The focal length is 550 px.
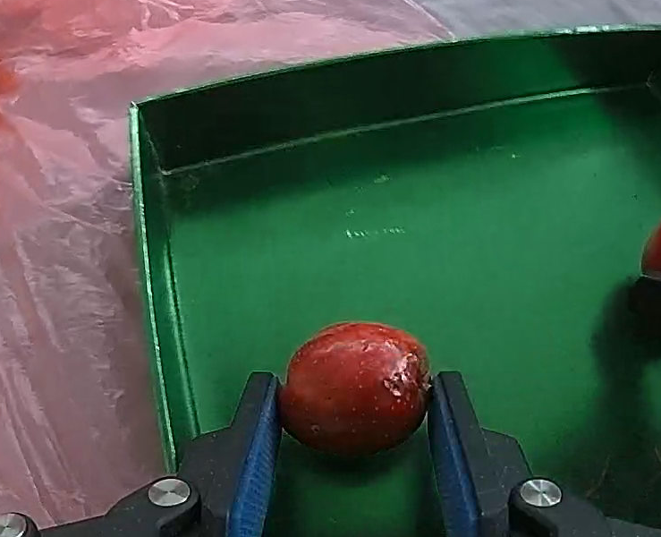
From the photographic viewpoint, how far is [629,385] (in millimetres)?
138

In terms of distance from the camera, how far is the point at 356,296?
0.159m

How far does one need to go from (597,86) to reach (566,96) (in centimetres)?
1.7

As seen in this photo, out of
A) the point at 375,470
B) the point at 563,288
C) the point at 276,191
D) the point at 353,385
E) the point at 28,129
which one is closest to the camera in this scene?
the point at 353,385

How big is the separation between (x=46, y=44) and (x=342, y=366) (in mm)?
249

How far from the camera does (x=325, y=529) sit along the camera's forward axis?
12.2cm

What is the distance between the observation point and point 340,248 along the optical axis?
0.168 metres

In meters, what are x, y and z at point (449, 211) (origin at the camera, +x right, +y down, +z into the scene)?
(0.039, -0.018, 0.175)

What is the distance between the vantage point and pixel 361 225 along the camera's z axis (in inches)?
6.82

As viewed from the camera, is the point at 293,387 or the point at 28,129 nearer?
the point at 293,387

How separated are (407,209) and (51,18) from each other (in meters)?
0.229

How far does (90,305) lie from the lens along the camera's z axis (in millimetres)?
152

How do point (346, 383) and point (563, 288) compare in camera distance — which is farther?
point (563, 288)

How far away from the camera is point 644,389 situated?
13.7 centimetres

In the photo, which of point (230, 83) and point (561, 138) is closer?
point (230, 83)

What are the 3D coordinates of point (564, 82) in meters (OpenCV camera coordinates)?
(0.095, -0.075, 0.200)

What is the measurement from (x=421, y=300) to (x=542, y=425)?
0.164 ft

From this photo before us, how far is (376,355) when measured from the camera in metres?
0.112

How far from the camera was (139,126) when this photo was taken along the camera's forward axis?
0.521 ft

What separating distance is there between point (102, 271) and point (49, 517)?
0.075 meters

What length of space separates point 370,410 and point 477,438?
2.4 cm

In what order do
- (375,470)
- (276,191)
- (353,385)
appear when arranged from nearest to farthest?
(353,385), (375,470), (276,191)

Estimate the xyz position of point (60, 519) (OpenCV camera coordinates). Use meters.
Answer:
(-0.070, 0.065, 0.119)
